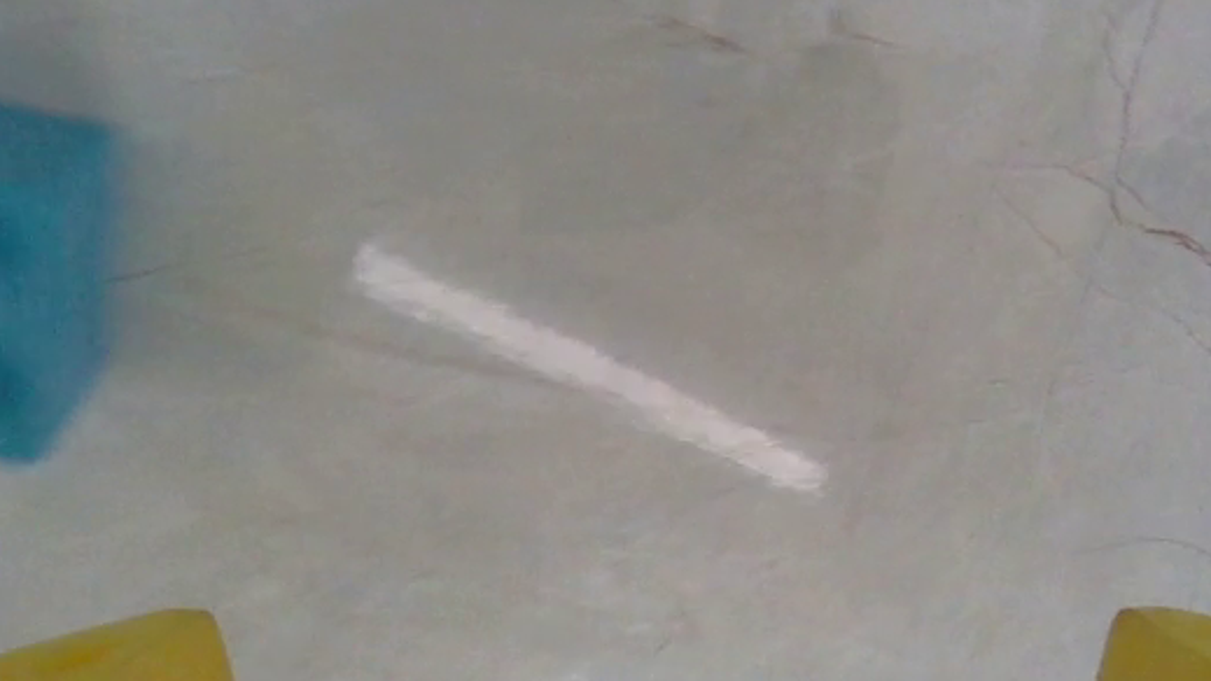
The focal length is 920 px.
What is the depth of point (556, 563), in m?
0.138
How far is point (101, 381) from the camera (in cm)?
11.0
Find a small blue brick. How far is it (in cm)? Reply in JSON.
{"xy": [19, 180], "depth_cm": 8.3}
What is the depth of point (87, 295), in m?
0.097
